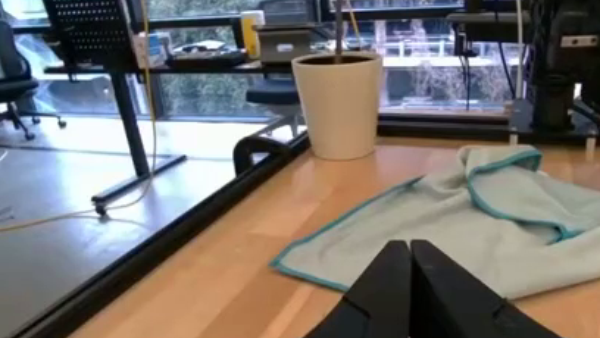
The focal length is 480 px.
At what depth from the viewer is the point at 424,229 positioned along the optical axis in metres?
0.460

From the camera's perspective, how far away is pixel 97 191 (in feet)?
10.806

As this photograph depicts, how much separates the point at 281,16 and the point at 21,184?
2472 mm

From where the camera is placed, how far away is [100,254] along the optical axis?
2.510m

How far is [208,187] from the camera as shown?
317.4 centimetres

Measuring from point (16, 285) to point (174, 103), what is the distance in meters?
2.116

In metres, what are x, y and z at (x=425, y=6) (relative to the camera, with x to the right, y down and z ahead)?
(0.802, -1.034, 2.972)

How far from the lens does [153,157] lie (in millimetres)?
3660

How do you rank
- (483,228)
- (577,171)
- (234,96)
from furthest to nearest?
(234,96) → (577,171) → (483,228)

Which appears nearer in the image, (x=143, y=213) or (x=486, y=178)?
(x=486, y=178)

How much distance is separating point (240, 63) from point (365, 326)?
203.2 cm

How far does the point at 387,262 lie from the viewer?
0.292 feet

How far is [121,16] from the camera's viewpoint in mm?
2213

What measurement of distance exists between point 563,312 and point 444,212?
0.166 meters

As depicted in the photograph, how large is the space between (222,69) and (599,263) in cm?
183.4

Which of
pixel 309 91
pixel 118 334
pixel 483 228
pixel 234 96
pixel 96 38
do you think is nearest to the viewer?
pixel 118 334

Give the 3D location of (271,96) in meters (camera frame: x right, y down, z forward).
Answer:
(-0.120, -0.323, 2.171)

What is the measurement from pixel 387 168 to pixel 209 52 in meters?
1.666

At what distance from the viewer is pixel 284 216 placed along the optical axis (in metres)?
0.542

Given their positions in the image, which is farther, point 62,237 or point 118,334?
point 62,237

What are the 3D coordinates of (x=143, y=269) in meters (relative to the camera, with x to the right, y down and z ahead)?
(-0.143, 0.094, 0.460)

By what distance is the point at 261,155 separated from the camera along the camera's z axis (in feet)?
2.340

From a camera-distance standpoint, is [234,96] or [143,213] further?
[234,96]
